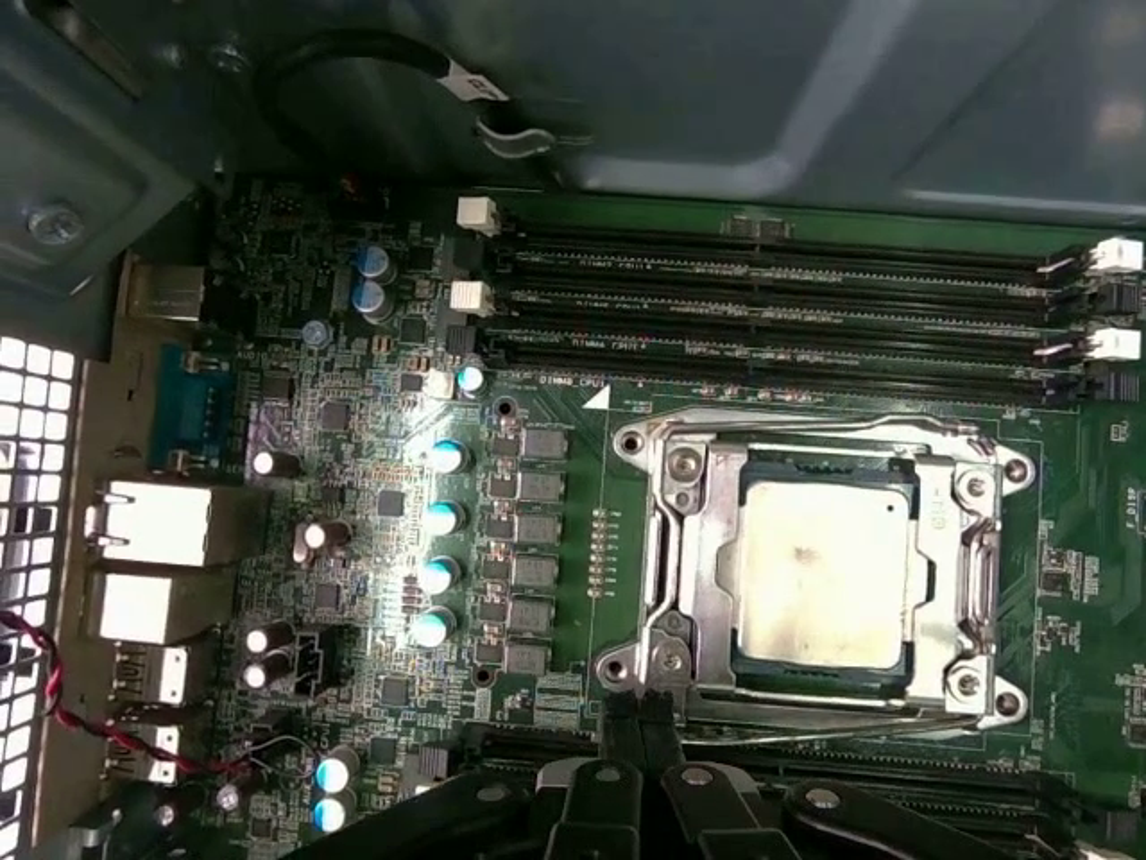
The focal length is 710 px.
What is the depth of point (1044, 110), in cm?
13.2
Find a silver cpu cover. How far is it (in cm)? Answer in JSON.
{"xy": [821, 581], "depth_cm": 16.5}
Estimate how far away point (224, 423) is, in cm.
17.8
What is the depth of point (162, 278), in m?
0.158
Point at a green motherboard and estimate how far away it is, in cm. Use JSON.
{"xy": [341, 389], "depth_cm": 18.1}
